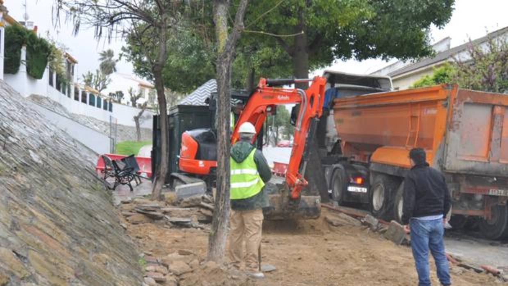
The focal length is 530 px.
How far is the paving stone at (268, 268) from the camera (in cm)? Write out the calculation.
Edge pixels: (261, 268), (276, 267)
Physical size ~ 17.9 cm
Size in the image = sqrt((276 - 261)**2 + (268 - 267)**2) = 15 px
Depth = focal length * physical size / size in the image = 530 * 17.9 / 15 = 632.5 cm
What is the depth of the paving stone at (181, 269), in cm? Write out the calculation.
Edge pixels: (168, 268), (191, 268)
Physical size ~ 23.9 cm
Size in the image = 191 - 168 = 23 px
Depth = focal length * physical size / size in the image = 530 * 23.9 / 23 = 550.7 cm
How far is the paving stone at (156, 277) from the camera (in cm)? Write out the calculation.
Edge pixels: (146, 273), (165, 280)
Physical size ~ 19.5 cm
Size in the image = sqrt((165 - 146)**2 + (280 - 273)**2) = 20 px
Depth = focal length * physical size / size in the image = 530 * 19.5 / 20 = 516.8 cm
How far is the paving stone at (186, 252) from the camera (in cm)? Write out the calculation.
Edge pixels: (177, 252), (192, 252)
Physical size ~ 18.5 cm
Size in the image = 192 - 177 = 15 px
Depth = focal length * physical size / size in the image = 530 * 18.5 / 15 = 653.7 cm
